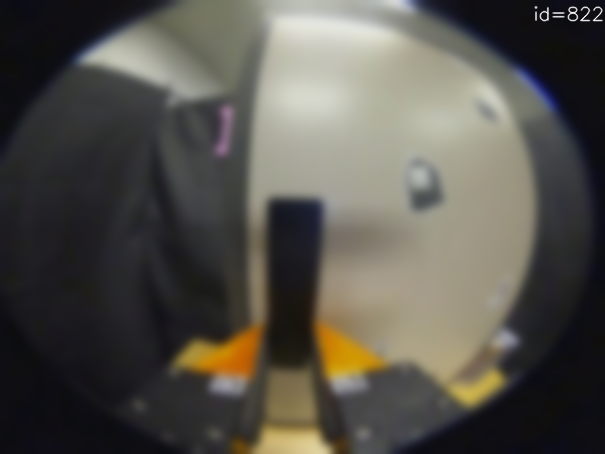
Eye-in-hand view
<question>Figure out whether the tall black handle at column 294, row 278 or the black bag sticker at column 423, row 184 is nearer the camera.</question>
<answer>I'd say the tall black handle.</answer>
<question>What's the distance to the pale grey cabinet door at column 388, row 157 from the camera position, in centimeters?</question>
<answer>Close to 13.7 centimeters.</answer>
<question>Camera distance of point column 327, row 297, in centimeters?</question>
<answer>I'd estimate 14.9 centimeters.</answer>
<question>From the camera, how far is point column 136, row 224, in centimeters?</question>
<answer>73.3 centimeters, roughly.</answer>
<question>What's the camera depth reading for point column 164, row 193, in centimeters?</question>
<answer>Point column 164, row 193 sits about 81.3 centimeters away.</answer>
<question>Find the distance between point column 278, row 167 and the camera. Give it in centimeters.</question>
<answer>I'd estimate 13.9 centimeters.</answer>
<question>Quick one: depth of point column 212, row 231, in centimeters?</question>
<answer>82.5 centimeters, roughly.</answer>
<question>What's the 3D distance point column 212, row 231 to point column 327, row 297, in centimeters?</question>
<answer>Straight line: 79.0 centimeters.</answer>
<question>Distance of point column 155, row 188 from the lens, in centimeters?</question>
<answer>Approximately 81.0 centimeters.</answer>
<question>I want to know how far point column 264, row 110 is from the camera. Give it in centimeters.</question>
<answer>It's about 13.4 centimeters away.</answer>
